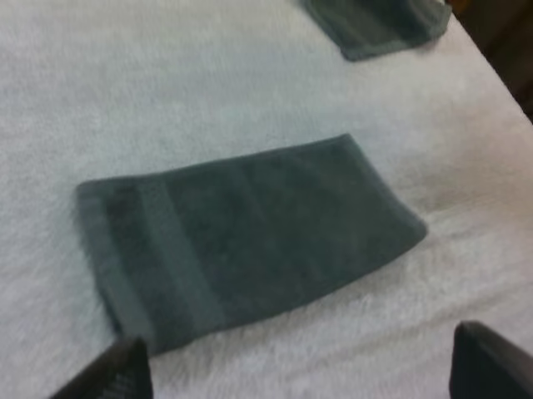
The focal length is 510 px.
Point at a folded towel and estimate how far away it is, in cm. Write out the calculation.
Position in the image: (242, 237)
Opposite edges: (230, 158), (279, 313)
Size in the image = sqrt((279 - 230)**2 + (313 - 158)**2) = 163 px
Actual size ~ 13.9 cm
Distance = focal length * actual size / size in the image = 510 * 13.9 / 163 = 43.5 cm
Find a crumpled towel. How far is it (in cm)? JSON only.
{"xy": [379, 25], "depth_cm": 57.9}
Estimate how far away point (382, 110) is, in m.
0.541
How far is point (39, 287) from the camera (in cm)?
34.4
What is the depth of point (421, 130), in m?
0.557
